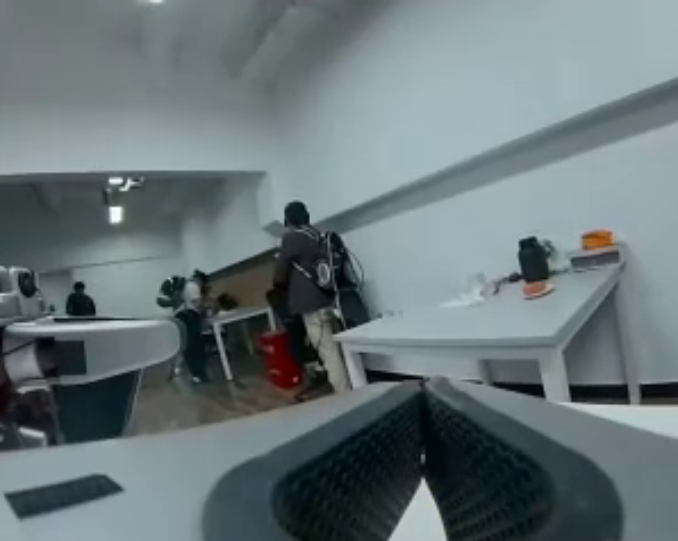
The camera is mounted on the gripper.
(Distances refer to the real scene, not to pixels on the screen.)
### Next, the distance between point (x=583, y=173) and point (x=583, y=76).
0.49 m.

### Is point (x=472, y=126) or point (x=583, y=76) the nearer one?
Point (x=583, y=76).

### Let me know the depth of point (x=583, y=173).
1.35 m.

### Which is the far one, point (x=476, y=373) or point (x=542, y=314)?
Point (x=476, y=373).

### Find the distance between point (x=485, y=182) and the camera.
1.82 m.

